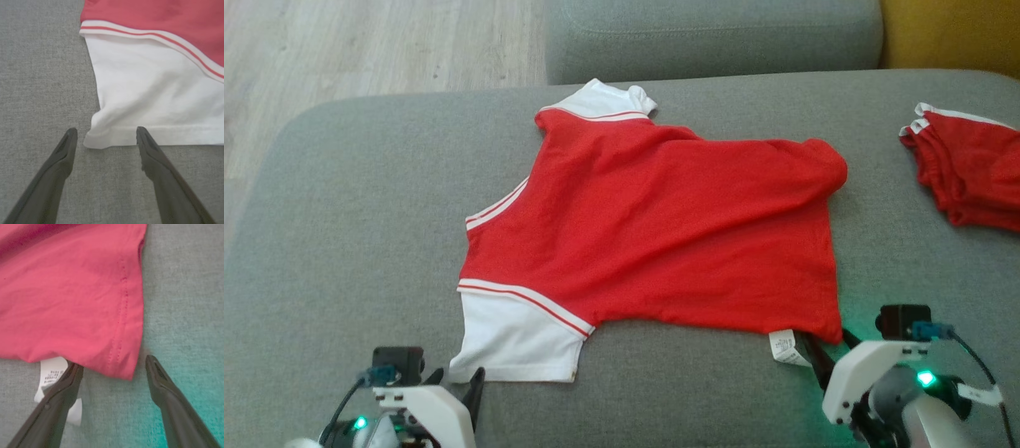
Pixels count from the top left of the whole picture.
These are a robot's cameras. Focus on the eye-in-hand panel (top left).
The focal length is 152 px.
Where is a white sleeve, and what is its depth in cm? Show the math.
Location: (162, 93)
Edge pixels: (162, 44), (163, 145)
Size in pixels = √((163 - 162)² + (145 - 44)²) = 101 px
Physical size ≈ 8.7 cm
Distance = focal length × physical size / size in pixels = 152 × 8.7 / 101 = 13.1 cm
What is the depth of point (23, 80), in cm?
12.3
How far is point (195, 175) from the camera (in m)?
0.12
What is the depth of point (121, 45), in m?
0.13
